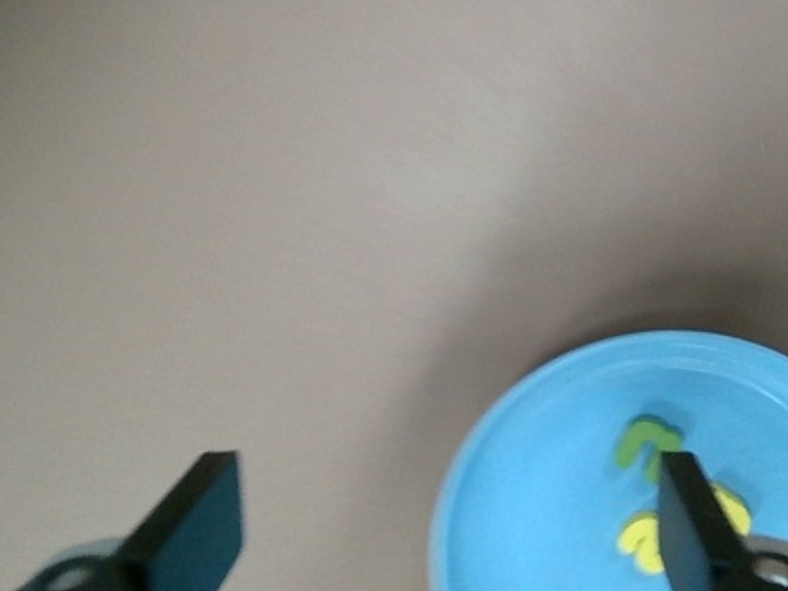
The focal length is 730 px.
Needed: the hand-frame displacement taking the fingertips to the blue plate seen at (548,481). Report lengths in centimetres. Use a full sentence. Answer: Along the gripper's own axes, the blue plate seen at (548,481) is offset from the fingertips by 3.3 centimeters to the right, 7.7 centimeters down and 14.7 centimeters forward.
